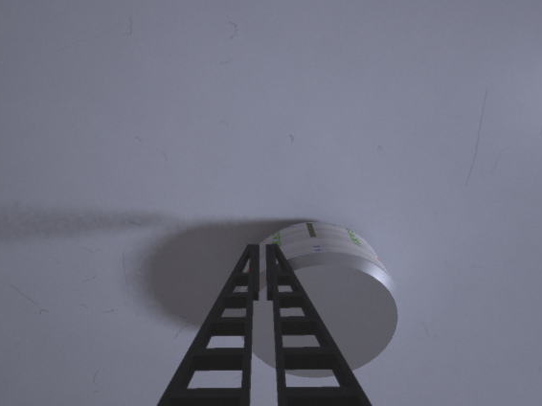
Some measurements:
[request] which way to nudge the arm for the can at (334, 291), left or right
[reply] right
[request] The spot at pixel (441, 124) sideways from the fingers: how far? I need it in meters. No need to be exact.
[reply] right by 0.09
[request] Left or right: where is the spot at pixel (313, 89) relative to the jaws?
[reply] right
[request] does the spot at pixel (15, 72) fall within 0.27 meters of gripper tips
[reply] Yes.
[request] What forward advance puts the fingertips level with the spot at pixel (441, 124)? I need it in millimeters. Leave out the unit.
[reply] 30
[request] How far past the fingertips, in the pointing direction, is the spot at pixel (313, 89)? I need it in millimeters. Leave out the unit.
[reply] 30
